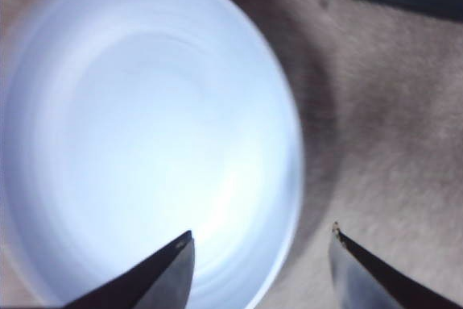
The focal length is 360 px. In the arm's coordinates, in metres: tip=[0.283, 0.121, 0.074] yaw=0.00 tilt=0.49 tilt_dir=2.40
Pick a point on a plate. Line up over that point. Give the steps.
Plate: at (47, 139)
Going straight down, the gripper lands at: (309, 224)
Gap right in the picture ≈ -0.167 m
Gap up in the picture ≈ 0.041 m
Picture right, in the arm's axes = (cos(yaw), sin(yaw)) = (cos(0.00), sin(0.00)) = (1.000, 0.000)
Picture up, in the arm's axes = (-sin(yaw), cos(yaw)) = (0.000, 1.000)
Move = gap right * picture right + gap up * picture up = -0.167 * (1.000, 0.000) + 0.041 * (0.000, 1.000) = (-0.167, 0.041) m
New position = tip + move = (0.283, 0.121) + (-0.167, 0.041) = (0.116, 0.162) m
Distance to move = sqrt((-0.167)^2 + 0.041^2) = 0.172 m
Lined up to begin with (within 0.02 m)? 0.172 >= 0.02, so no
